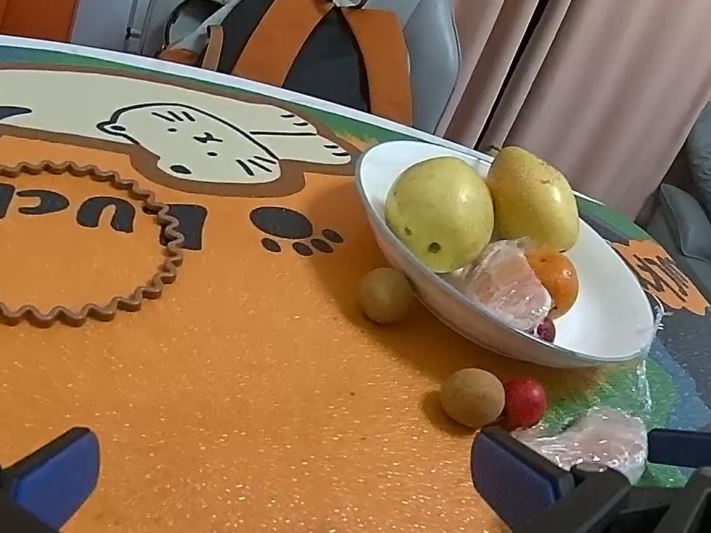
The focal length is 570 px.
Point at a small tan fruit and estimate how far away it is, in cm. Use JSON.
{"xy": [473, 396], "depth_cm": 22.8}
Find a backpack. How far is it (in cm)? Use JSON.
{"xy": [291, 39], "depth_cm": 70.4}
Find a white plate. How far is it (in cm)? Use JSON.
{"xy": [608, 327], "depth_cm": 30.3}
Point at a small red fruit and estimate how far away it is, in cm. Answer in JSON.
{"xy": [523, 393], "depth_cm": 23.3}
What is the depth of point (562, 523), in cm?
7.4
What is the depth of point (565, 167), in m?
1.725
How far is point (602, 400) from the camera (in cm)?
28.6
